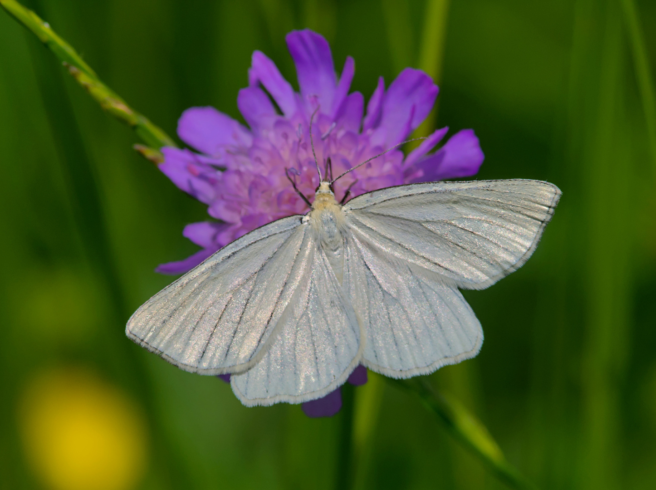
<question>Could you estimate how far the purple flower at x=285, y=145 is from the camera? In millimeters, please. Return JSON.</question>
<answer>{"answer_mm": 78}</answer>
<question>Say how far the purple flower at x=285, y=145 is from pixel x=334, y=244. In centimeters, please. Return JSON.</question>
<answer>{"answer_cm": 1.1}</answer>
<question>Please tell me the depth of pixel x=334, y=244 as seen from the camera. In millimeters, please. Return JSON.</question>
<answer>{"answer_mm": 72}</answer>
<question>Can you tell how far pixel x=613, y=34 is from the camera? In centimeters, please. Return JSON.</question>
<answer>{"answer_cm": 7.9}</answer>
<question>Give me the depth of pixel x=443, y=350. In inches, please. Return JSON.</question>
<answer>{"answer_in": 2.6}</answer>
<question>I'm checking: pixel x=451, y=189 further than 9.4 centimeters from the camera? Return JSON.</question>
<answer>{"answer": false}</answer>
